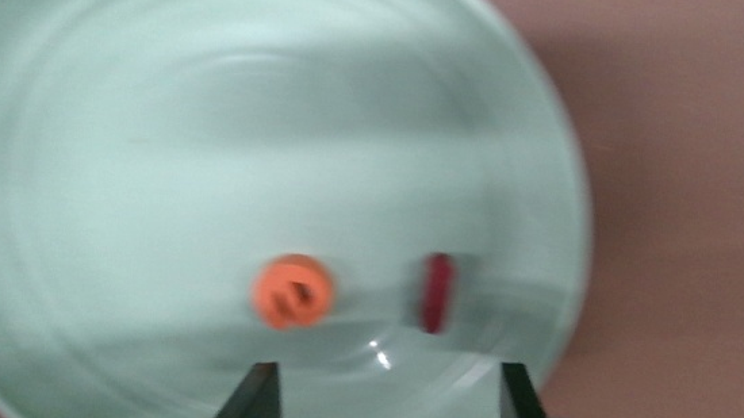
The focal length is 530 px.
> To line the hand up with the green plate at (x=148, y=19), how far left or right, and how far up or down (cm)?
Left: 6.5 cm, up: 11.0 cm
> Give the depth of the green plate at (x=148, y=19) relative to the camera. In cm, please.
14.3 cm
